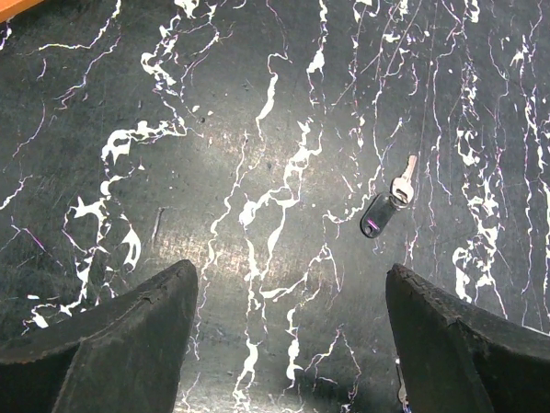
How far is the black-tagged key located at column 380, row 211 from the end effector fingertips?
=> roughly 22.7 cm
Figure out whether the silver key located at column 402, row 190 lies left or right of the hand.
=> right
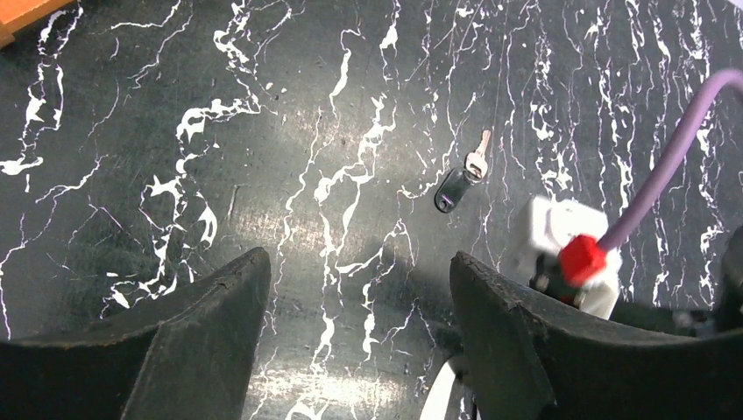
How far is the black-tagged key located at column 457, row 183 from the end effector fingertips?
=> roughly 22.1 cm
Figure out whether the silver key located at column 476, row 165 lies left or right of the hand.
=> right
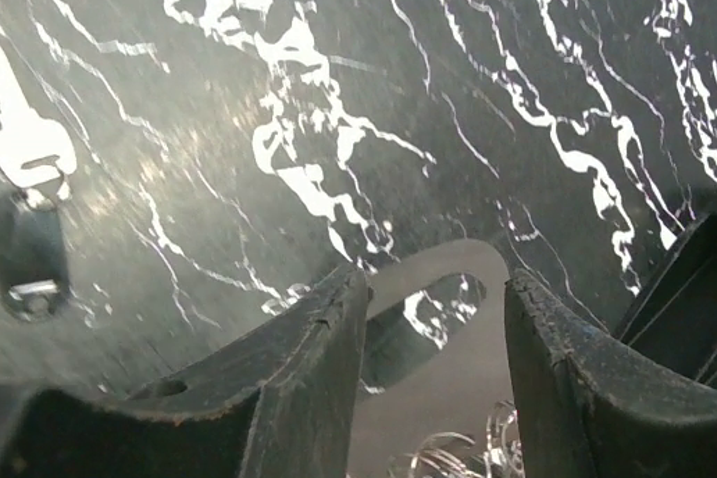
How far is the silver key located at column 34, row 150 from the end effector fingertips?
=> roughly 17.4 cm
